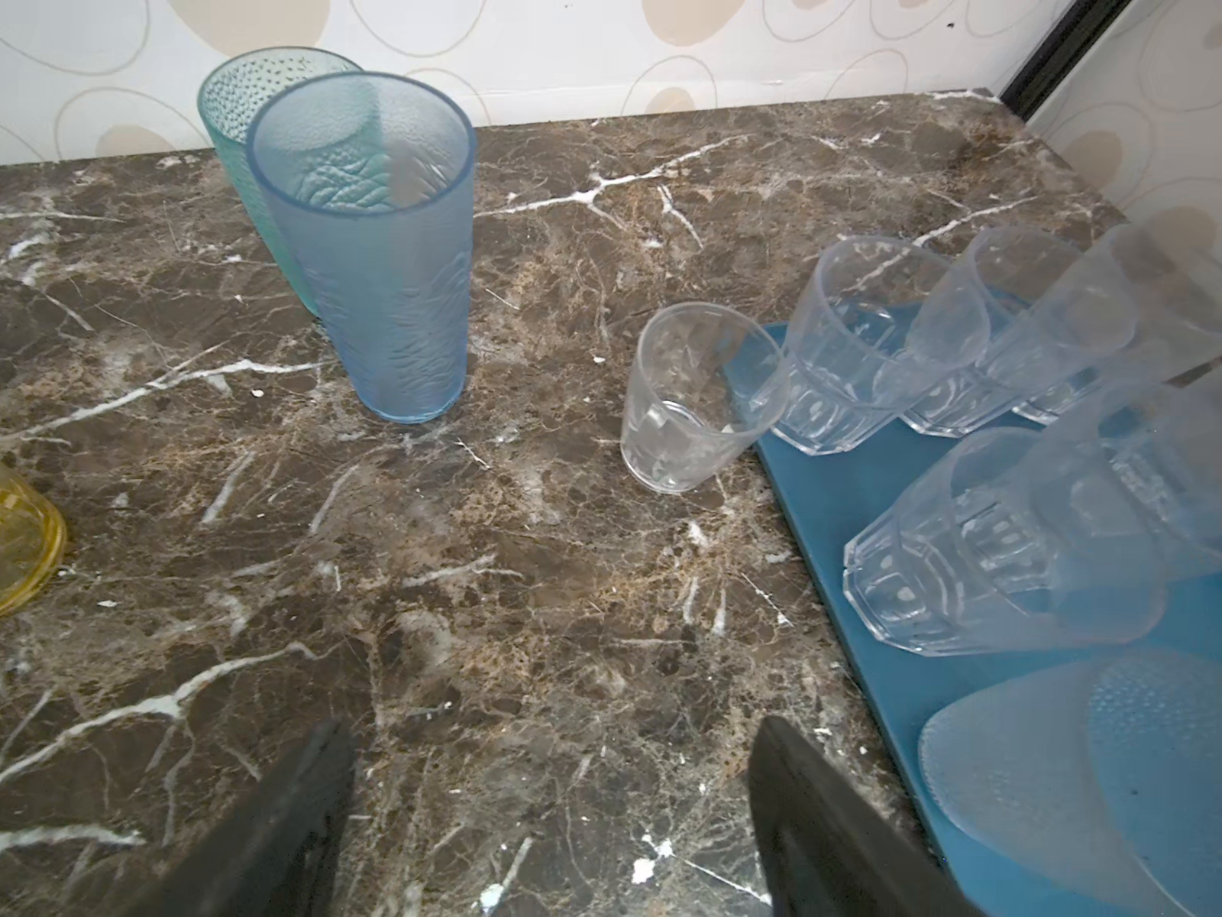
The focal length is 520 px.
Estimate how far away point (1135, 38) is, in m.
0.500
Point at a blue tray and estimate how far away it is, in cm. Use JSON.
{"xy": [845, 485], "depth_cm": 30.7}
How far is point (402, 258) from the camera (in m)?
0.193
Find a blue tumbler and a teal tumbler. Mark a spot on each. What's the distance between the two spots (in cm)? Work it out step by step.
Blue tumbler: at (362, 147), depth ≈ 23.4 cm
Teal tumbler: at (234, 90), depth ≈ 25.1 cm
Offset across the image ≈ 7.8 cm
Depth offset = 25.1 - 23.4 = 1.7 cm
Distance = sqrt(offset across the image^2 + depth offset^2) = sqrt(7.8^2 + 1.7^2) = 8.0 cm
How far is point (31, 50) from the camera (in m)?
0.332
